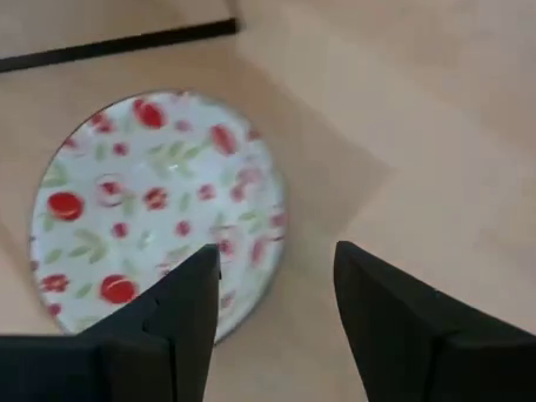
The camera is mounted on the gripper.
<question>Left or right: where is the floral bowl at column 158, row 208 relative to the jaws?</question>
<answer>left</answer>
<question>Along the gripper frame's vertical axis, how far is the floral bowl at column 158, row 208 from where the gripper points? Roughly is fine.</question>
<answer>down: 27 mm</answer>
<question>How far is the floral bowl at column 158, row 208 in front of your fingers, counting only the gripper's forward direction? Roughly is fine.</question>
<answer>99 mm</answer>
